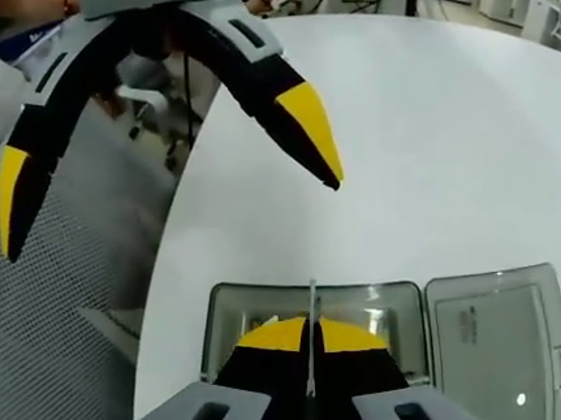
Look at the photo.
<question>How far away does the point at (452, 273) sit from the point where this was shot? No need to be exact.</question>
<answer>about 170 mm</answer>
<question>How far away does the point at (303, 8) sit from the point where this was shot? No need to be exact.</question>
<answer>about 2311 mm</answer>
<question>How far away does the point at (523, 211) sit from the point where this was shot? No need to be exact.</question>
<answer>about 181 mm</answer>
